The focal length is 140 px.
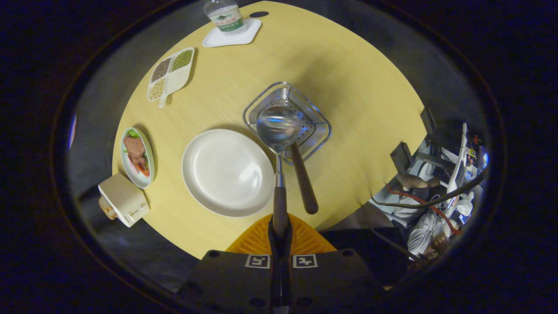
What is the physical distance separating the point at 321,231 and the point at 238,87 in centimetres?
44.3

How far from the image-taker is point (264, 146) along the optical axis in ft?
0.90

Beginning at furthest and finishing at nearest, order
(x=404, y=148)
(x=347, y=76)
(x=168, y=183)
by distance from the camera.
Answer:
1. (x=168, y=183)
2. (x=404, y=148)
3. (x=347, y=76)

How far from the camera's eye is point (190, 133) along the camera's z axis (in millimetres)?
267

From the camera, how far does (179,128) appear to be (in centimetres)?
26.3

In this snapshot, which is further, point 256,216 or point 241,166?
point 256,216

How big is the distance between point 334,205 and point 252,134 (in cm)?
25.7

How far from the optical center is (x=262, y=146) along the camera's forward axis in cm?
27.3

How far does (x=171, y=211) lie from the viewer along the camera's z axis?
13.41 inches

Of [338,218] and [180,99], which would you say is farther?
[338,218]

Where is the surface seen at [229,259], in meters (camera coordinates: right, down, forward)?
(-0.030, 0.062, 0.059)

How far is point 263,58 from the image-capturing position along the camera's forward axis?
0.720 feet

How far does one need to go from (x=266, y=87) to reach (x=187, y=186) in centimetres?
29.5

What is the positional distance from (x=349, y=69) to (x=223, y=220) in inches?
20.49

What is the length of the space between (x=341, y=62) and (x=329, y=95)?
109mm

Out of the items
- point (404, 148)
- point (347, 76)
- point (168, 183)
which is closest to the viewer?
point (347, 76)

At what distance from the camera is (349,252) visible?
0.200 feet

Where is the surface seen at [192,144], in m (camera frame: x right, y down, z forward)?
(-0.180, -0.043, 0.247)

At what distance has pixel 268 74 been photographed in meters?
0.23

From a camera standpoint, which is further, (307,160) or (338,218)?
(338,218)

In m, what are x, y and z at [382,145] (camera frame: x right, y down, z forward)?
(0.227, -0.044, 0.265)

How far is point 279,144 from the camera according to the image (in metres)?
0.15

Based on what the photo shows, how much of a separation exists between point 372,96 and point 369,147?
0.436 ft
